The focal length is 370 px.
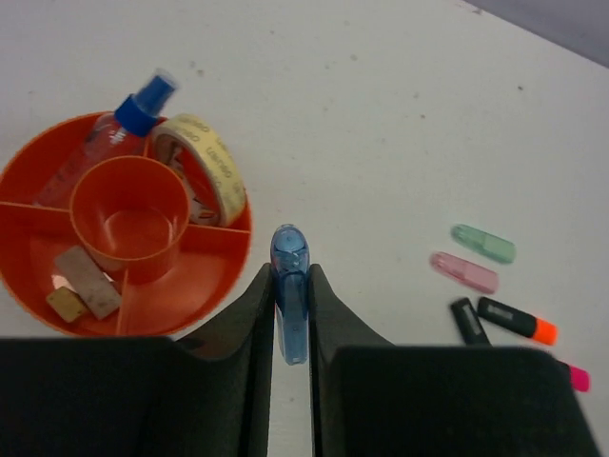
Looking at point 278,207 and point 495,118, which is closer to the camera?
point 278,207

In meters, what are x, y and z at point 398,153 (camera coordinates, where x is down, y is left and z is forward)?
(-0.090, -0.101, 0.429)

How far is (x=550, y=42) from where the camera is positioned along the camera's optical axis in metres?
0.578

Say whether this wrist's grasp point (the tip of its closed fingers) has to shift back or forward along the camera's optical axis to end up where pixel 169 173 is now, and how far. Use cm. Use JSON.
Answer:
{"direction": "forward", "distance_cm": 7.5}

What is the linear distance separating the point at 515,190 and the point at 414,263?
19.3cm

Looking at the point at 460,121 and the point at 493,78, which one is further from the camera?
the point at 493,78

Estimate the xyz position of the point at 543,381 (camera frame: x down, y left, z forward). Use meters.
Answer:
(0.013, -0.021, 0.032)

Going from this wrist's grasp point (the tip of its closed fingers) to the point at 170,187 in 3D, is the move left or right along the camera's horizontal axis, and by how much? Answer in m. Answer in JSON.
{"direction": "left", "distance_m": 0.080}

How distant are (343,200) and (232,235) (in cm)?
16.8

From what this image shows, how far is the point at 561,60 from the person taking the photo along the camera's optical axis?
57.7 centimetres

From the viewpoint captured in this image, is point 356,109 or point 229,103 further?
point 356,109

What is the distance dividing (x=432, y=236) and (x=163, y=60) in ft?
1.100

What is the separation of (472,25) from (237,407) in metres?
0.611

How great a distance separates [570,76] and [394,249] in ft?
1.472

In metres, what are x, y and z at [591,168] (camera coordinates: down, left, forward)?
(-0.093, -0.417, 0.545)

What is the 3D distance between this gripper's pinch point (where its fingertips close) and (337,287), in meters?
0.224

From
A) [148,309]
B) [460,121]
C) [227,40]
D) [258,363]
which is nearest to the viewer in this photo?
[258,363]

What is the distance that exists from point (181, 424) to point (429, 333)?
0.382 m

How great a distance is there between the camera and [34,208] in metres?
0.210

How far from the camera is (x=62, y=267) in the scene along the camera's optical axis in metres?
0.255

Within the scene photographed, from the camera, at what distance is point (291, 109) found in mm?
393

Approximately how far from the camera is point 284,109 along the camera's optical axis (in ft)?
1.279

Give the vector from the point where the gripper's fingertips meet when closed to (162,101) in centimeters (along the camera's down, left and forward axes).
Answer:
(-10.5, 8.4, 8.1)

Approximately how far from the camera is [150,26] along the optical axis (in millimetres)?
359

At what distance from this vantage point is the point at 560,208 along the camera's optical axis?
1.651ft

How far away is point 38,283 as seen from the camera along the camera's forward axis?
0.792ft

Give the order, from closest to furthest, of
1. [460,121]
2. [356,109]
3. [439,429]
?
1. [439,429]
2. [356,109]
3. [460,121]
